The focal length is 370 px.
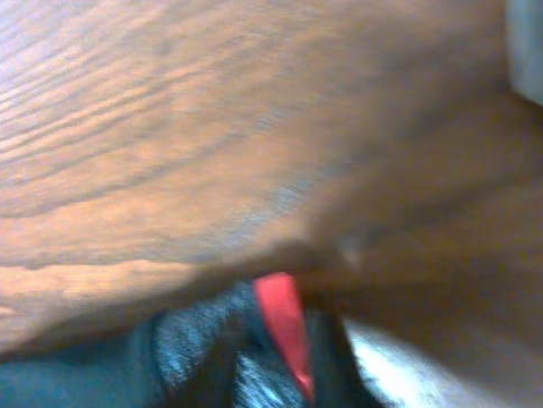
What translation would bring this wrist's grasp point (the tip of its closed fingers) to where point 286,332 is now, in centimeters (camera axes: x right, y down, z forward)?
(0.4, 0.5, 1.9)

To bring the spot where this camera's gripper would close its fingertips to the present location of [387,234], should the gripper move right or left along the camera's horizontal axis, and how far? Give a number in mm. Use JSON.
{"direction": "right", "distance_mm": 35}

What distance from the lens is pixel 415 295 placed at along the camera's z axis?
0.11 m

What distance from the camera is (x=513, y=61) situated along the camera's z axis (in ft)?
0.32

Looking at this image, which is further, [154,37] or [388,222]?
[154,37]

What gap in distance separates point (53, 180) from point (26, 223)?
28 mm

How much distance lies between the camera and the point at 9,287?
185mm

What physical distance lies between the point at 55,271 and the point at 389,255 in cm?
14.9

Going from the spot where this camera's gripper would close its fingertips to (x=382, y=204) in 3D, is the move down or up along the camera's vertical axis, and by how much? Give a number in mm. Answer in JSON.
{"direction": "up", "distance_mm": 34}

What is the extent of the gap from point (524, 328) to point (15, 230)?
0.707 feet

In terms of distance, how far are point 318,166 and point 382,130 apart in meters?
0.02

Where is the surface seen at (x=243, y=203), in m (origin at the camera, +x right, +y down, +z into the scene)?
(-0.010, 0.000, 0.132)

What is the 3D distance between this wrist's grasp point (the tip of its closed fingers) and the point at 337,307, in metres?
0.03

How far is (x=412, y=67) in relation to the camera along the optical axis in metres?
0.11

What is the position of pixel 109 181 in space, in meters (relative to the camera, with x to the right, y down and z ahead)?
(-0.070, -0.010, 0.158)

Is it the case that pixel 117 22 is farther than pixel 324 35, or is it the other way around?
pixel 117 22

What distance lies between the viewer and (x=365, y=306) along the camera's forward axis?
0.11 m

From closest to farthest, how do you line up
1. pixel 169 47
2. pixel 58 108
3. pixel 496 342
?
pixel 496 342
pixel 169 47
pixel 58 108

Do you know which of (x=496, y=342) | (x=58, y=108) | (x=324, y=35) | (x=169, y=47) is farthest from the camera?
(x=58, y=108)

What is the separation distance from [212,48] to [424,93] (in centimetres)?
7.9

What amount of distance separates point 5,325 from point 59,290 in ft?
0.15

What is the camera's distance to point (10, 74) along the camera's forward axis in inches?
7.42

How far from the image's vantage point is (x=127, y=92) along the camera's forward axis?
155 mm

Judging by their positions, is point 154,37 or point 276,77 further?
point 154,37

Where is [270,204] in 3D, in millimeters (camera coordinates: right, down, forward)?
(0, 0, 127)

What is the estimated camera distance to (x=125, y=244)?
0.15 metres

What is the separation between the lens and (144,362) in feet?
0.47
